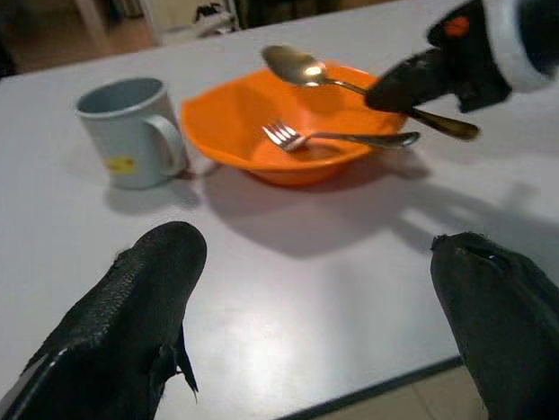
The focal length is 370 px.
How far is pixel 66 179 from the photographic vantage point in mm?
368

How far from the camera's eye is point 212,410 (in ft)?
0.627

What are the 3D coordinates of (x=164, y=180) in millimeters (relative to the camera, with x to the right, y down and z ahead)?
(-106, -27, 340)

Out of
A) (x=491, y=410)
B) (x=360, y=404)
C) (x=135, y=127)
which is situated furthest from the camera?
(x=135, y=127)

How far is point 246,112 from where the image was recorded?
0.361 meters

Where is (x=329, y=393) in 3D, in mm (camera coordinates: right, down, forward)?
(26, 96, 190)

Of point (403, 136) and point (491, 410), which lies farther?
point (403, 136)

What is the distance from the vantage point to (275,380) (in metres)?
0.199

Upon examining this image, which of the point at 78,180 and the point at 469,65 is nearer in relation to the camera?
the point at 469,65

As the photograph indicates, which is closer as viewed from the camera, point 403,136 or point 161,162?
point 403,136

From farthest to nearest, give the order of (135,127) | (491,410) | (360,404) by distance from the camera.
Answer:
(135,127)
(360,404)
(491,410)

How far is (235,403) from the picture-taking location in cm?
19.3

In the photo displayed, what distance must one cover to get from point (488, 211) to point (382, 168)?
0.293ft

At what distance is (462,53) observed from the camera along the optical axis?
19.7 centimetres

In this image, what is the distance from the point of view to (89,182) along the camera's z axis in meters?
0.360

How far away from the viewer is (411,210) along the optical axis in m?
0.277

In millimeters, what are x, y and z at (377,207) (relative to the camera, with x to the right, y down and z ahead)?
(76, -2, 284)

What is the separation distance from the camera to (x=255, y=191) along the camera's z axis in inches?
12.43

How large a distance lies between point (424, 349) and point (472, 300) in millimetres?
137

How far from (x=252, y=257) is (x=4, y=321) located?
175 millimetres

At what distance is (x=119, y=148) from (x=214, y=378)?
0.204 m

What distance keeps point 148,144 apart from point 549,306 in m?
0.303

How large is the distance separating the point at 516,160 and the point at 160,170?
1.009ft
